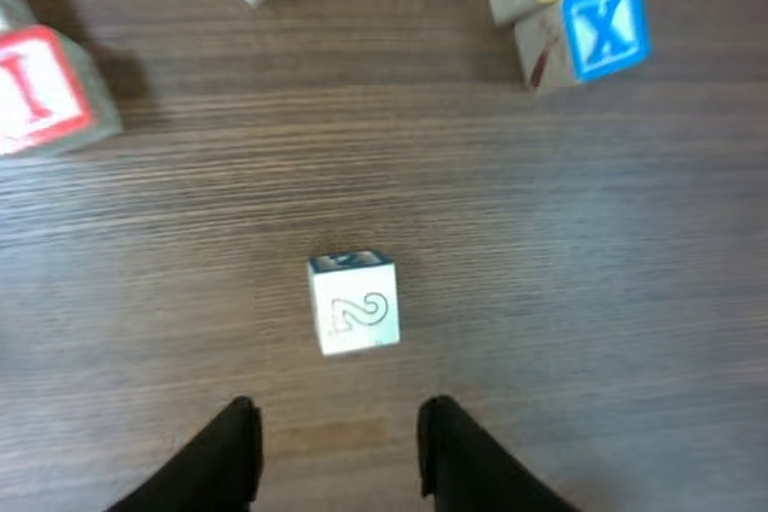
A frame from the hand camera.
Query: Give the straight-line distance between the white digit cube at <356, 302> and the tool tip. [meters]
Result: 0.072
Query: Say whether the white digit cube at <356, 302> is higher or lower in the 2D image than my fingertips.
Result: higher
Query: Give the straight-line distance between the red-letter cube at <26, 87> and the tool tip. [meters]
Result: 0.133
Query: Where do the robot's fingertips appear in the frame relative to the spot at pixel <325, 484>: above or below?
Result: above
